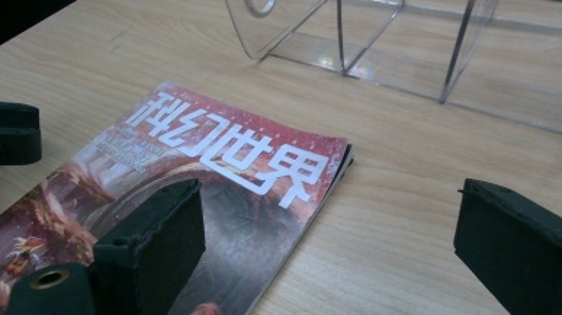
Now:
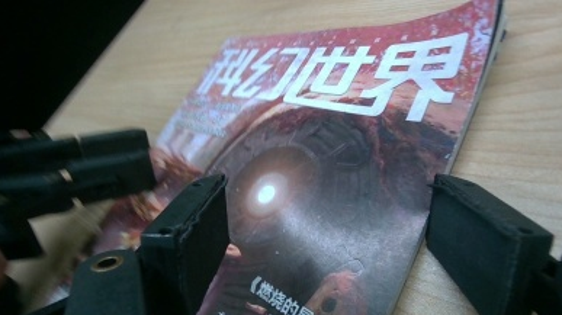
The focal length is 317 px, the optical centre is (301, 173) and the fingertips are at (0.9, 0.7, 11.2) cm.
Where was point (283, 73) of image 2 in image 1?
[205, 136]
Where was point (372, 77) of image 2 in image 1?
[266, 164]
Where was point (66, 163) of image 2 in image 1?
out of view
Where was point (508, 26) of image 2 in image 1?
[355, 157]
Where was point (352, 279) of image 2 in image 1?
[215, 309]
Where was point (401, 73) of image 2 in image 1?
[285, 168]
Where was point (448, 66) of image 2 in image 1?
[312, 175]
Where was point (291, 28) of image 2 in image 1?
[221, 94]
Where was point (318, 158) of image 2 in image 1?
[214, 216]
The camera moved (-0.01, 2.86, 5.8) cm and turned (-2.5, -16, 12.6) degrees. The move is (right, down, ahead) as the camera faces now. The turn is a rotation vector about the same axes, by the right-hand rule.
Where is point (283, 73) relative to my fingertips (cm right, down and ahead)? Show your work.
In image 1: (205, 136)
Lens distortion: small
With the camera's turn undone = (205, 136) rotated by (2.5, 16, -12.6) degrees = (288, 135)
Shift in y = 135 - 73 = 62 px
Pixels from centre = 135 - 173 = -38 px
Depth = (focal length * move down - pixels from centre * move ahead) / shift = (317 * 2.86 - (-38) * 5.8) / 62 = (906.62 - (-220.4)) / 62 = 1127.02 / 62 = 18.2 cm
Right of the camera = (x - centre x) * depth / focal length = (283 - 301) * 18.2 / 317 = -1.0 cm
Down from the camera = (y - centre y) * depth / focal length = (73 - 173) * 18.2 / 317 = -5.7 cm
From the fingertips = (right, down, depth) - fingertips = (-1.0, -5.7, 18.2) - (0.9, 0.7, 11.2) = (-1.9, -6.4, 7.0) cm
Between the fingers? no
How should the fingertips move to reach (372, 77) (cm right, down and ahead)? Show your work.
In image 1: (266, 164)
Lens distortion: small
With the camera's turn undone = (266, 164) rotated by (2.5, 16, -12.6) degrees = (352, 148)
Shift in y = 148 - 77 = 71 px
Pixels from centre = 148 - 173 = -25 px
Depth = (focal length * move down - pixels from centre * move ahead) / shift = (317 * 2.86 - (-25) * 5.8) / 71 = (906.62 - (-145)) / 71 = 1051.62 / 71 = 14.8 cm
Right of the camera = (x - centre x) * depth / focal length = (372 - 301) * 14.8 / 317 = 3.3 cm
Down from the camera = (y - centre y) * depth / focal length = (77 - 173) * 14.8 / 317 = -4.5 cm
From the fingertips = (right, down, depth) - fingertips = (3.3, -4.5, 14.8) - (0.9, 0.7, 11.2) = (2.4, -5.2, 3.6) cm
Between the fingers? no
